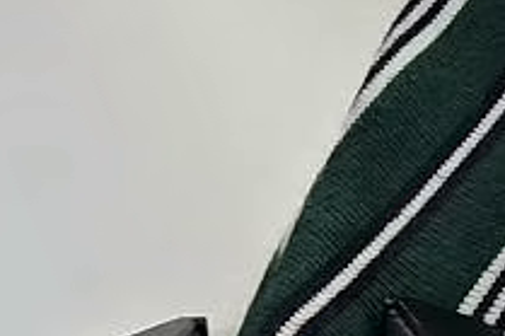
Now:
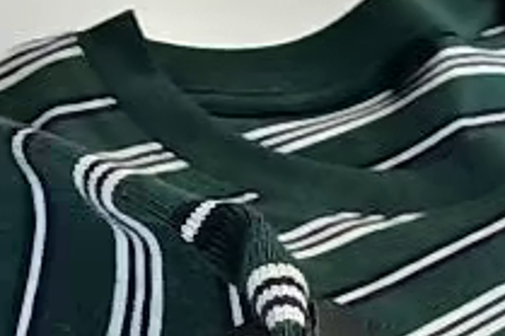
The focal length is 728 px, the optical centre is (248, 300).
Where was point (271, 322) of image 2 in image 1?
moved
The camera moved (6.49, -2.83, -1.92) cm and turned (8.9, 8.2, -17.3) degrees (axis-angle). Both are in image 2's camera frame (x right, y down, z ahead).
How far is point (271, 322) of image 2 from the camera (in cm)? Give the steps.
In image 1: it moved, so can't triangulate
Estimated depth: about 9.3 cm
